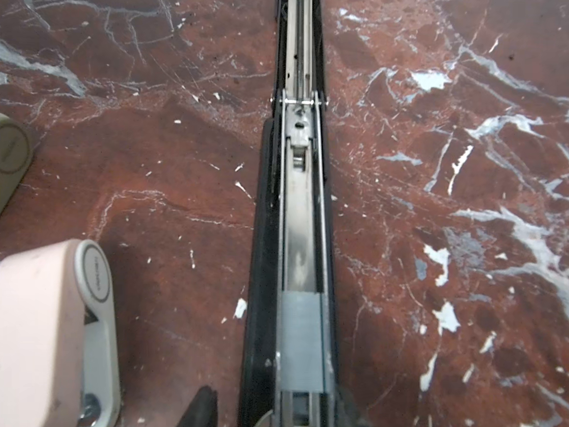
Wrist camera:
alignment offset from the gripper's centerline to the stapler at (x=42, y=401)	6 centimetres left and 1 centimetre up.
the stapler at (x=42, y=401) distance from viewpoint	8 centimetres.
